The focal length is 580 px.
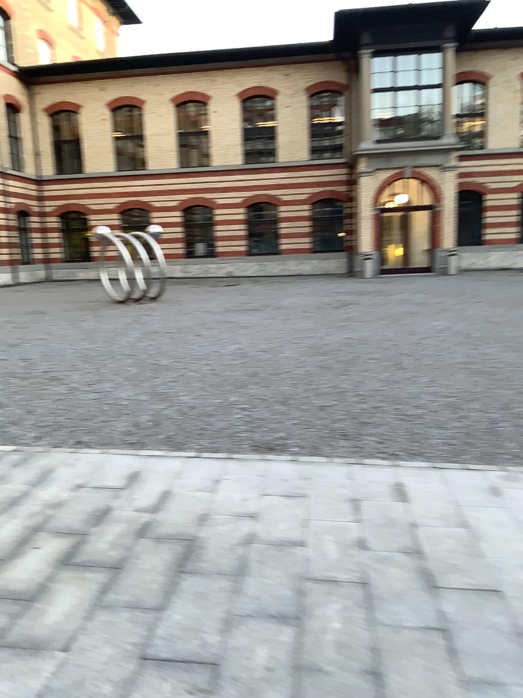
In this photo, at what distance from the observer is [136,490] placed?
3.68 metres

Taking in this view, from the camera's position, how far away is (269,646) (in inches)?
88.8

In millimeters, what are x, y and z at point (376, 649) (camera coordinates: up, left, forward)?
(-1187, -446, 2234)

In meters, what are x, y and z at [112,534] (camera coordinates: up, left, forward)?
(-1.04, 0.80, 3.12)

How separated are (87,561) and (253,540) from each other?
85cm

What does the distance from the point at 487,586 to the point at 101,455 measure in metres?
2.82

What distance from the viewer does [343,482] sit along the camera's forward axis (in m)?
3.83

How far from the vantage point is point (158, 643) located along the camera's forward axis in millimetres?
2270

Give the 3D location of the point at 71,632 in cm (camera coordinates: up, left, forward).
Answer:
(-118, 77, 234)

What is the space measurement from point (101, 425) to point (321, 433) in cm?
189

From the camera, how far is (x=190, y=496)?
3.61m

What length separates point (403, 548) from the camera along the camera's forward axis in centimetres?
297

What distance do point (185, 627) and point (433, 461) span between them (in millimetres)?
2478

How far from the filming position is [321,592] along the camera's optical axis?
2.61m

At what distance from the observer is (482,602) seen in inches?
99.2

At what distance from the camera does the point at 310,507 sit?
11.3ft
